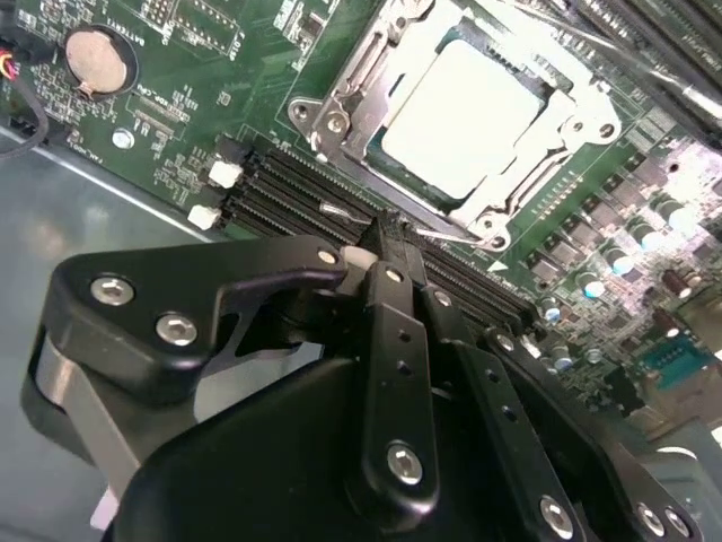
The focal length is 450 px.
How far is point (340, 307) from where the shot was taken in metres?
0.111

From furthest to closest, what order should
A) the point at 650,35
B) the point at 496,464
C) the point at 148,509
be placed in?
the point at 650,35 > the point at 496,464 > the point at 148,509

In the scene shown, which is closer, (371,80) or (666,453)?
(371,80)

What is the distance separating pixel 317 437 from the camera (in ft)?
0.225

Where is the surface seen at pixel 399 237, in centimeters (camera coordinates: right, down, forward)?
(1.4, -1.0, 14.8)

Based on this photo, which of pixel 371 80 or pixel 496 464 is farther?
pixel 371 80

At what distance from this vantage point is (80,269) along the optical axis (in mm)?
71

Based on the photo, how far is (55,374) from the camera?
70 millimetres

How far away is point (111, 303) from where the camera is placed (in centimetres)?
6.8

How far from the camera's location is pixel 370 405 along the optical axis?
2.77 inches

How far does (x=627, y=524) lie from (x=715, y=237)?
0.154m

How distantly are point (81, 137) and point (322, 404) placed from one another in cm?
15.6

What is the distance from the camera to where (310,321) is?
0.109 m

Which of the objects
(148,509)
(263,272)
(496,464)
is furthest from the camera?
(263,272)

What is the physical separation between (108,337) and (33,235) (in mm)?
159

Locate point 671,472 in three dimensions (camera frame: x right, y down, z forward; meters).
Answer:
(0.127, 0.083, 0.180)

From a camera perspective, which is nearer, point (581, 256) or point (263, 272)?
point (263, 272)

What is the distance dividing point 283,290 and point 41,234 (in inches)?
5.64

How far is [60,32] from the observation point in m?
0.150

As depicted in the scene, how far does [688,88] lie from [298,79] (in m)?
0.132

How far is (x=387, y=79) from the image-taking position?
14.6cm

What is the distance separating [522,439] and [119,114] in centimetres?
17.0

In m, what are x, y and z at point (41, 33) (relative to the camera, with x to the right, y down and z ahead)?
(-0.108, -0.080, 0.151)
